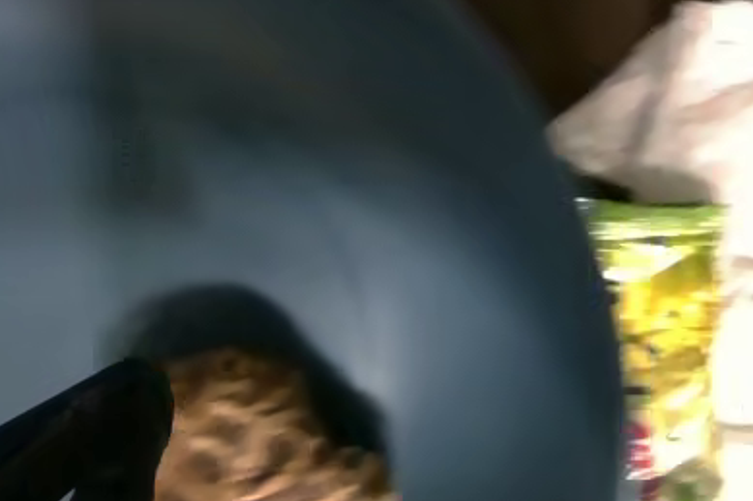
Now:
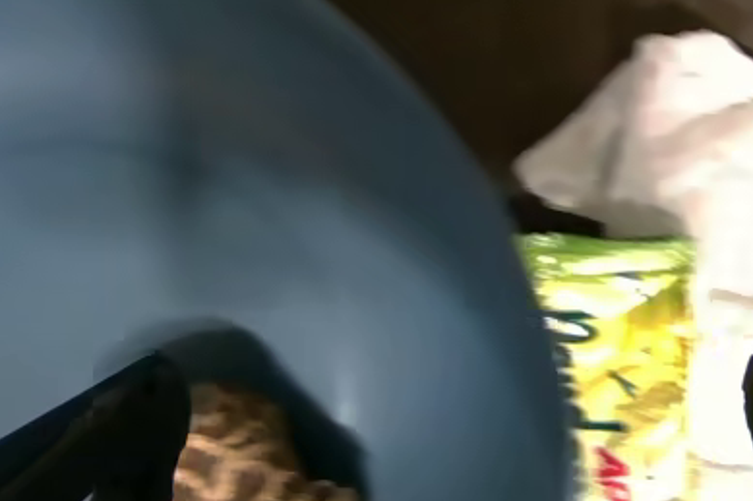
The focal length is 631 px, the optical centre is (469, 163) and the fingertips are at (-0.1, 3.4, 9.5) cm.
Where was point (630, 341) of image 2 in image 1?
[654, 306]
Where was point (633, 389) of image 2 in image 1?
[657, 353]
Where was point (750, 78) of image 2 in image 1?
out of view
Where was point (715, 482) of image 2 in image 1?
[736, 444]
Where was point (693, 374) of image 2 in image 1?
[717, 339]
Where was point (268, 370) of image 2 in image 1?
[287, 334]
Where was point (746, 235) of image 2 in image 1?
out of view
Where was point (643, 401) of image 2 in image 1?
[666, 365]
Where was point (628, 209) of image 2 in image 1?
[657, 176]
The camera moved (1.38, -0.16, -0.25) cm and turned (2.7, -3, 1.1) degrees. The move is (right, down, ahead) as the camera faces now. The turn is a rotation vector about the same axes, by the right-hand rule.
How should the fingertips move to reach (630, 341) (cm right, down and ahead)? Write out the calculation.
Match in image 1: (654, 306)
Lens distortion: small
Corrected for the turn = (654, 306) rotated by (-2.7, 3, -1.1) degrees = (696, 336)
Parallax in x = 696 − 630 = 66 px
Pixels from centre = 696 − 469 = 227 px
Depth = (focal length × move right − pixels from centre × move ahead) ÷ parallax = (631 × 1.38 − 227 × (-0.25)) ÷ 66 = (870.78 − (-56.75)) ÷ 66 = 927.53 ÷ 66 = 14.1 cm
Right of the camera = (x − centre x) × depth ÷ focal length = (630 − 469) × 14.1 ÷ 631 = 3.6 cm
Down from the camera = (y − centre y) × depth ÷ focal length = (341 − 163) × 14.1 ÷ 631 = 4.0 cm
From the fingertips = (right, down, depth) − fingertips = (3.6, 4.0, 14.1) − (-0.1, 3.4, 9.5) = (3.7, 0.6, 4.6) cm
Between the fingers? no
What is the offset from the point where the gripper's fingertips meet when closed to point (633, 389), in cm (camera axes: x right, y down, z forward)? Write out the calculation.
Match in image 1: (657, 353)
Lens distortion: small
Corrected for the turn = (657, 353) rotated by (-2.7, 3, -1.1) degrees = (701, 385)
Parallax in x = 701 − 633 = 68 px
Pixels from centre = 701 − 469 = 232 px
Depth = (focal length × move right − pixels from centre × move ahead) ÷ parallax = (631 × 1.38 − 232 × (-0.25)) ÷ 68 = (870.78 − (-58)) ÷ 68 = 928.78 ÷ 68 = 13.7 cm
Right of the camera = (x − centre x) × depth ÷ focal length = (633 − 469) × 13.7 ÷ 631 = 3.6 cm
Down from the camera = (y − centre y) × depth ÷ focal length = (389 − 163) × 13.7 ÷ 631 = 4.9 cm
From the fingertips = (right, down, depth) − fingertips = (3.6, 4.9, 13.7) − (-0.1, 3.4, 9.5) = (3.7, 1.5, 4.2) cm
Between the fingers? no
